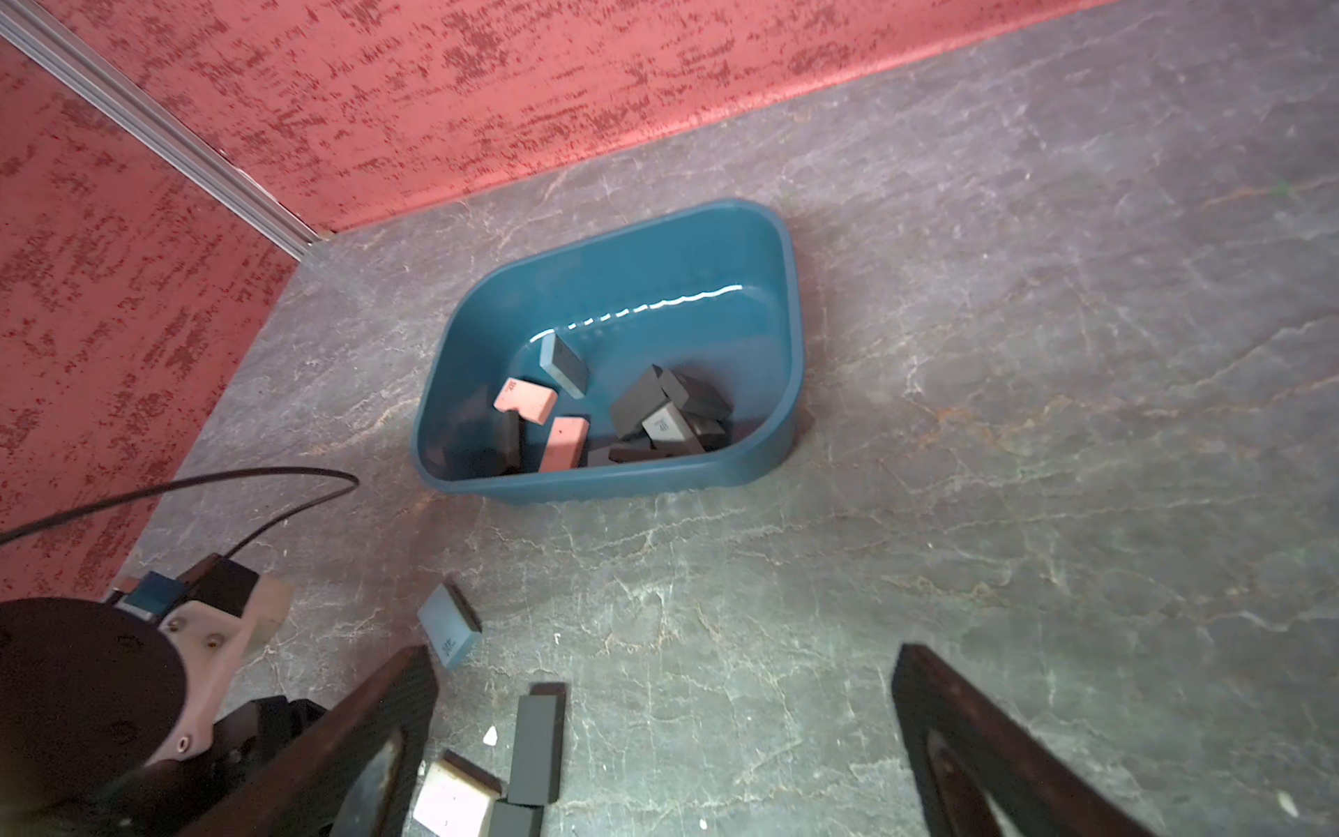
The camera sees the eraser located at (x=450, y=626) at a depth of 29.4 cm.
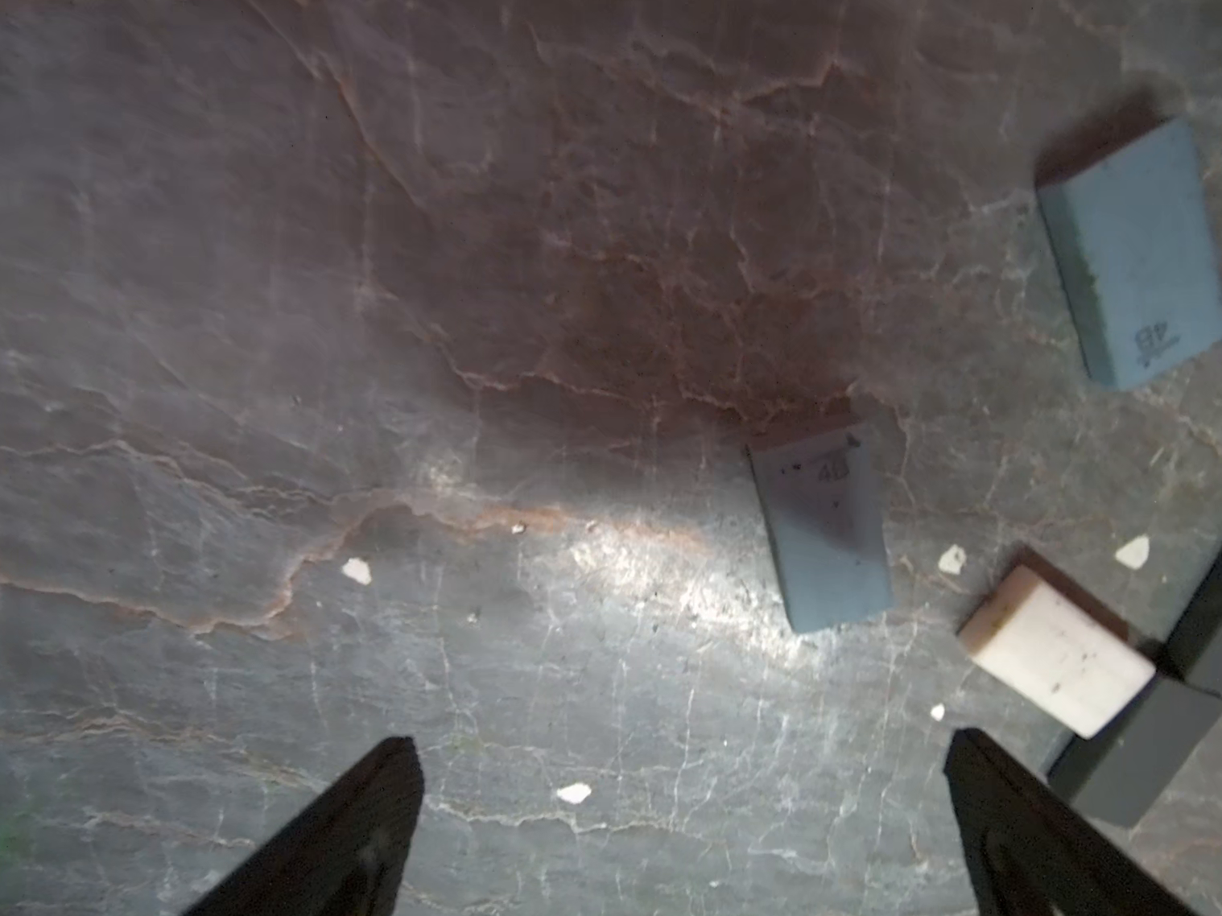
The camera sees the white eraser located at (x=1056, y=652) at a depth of 13.4 cm.
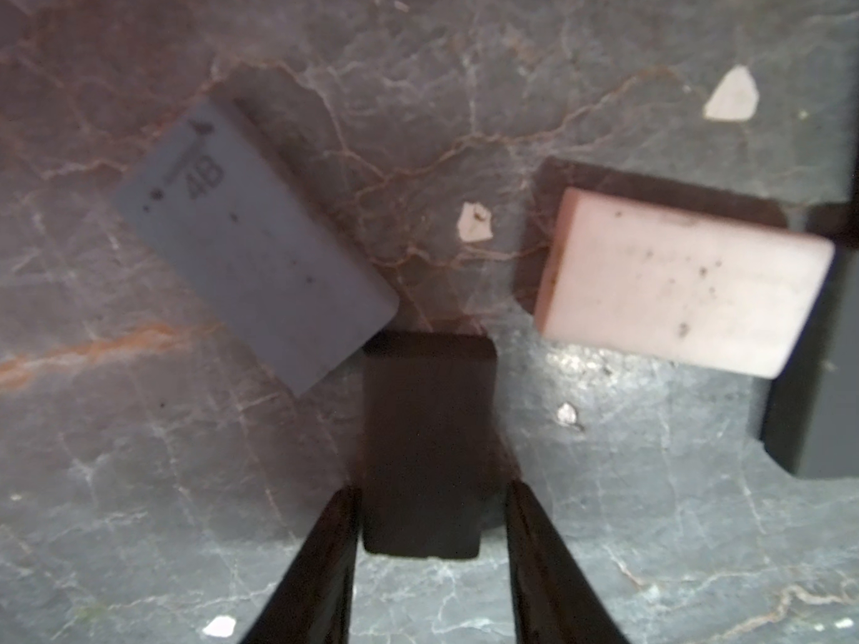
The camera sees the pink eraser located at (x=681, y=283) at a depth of 7.1 cm.
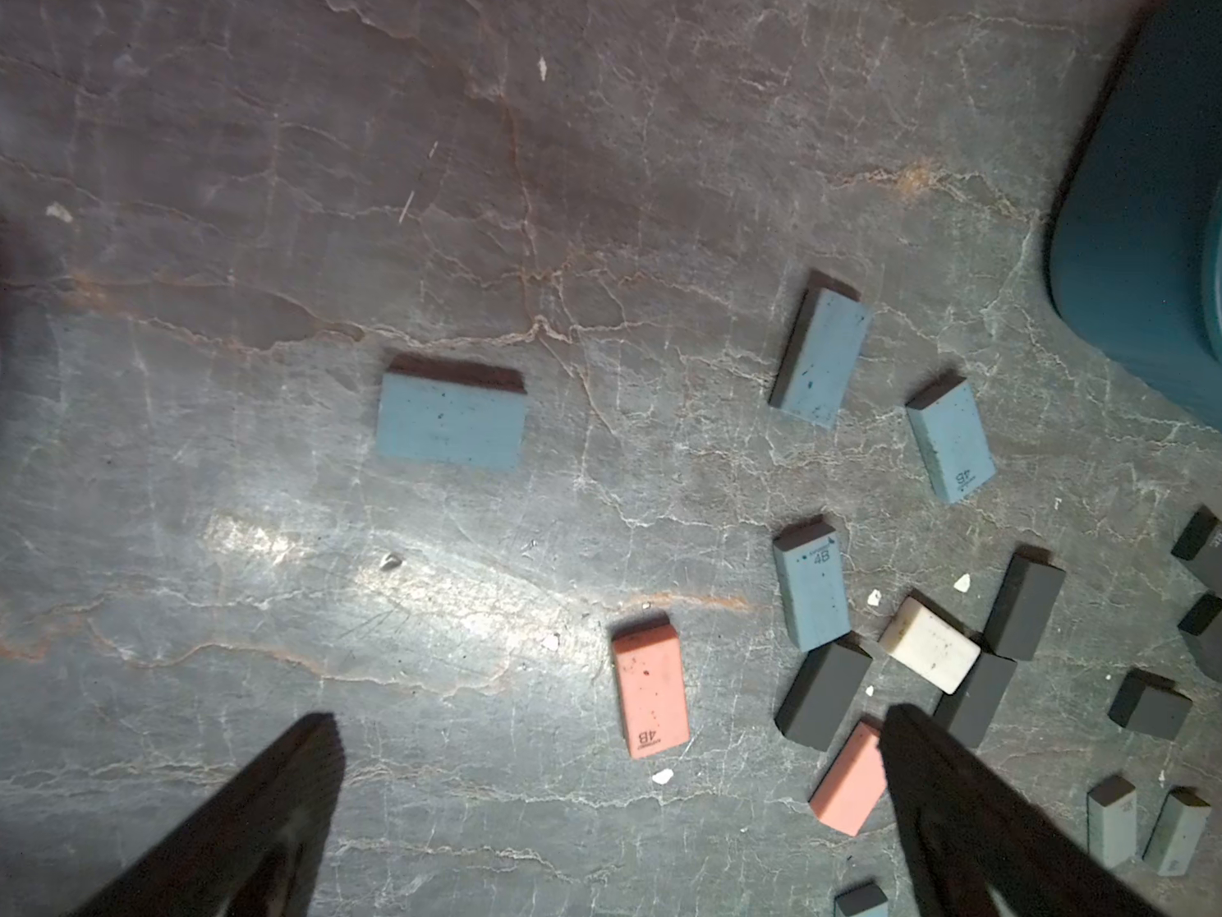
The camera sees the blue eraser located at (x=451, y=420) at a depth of 17.4 cm.
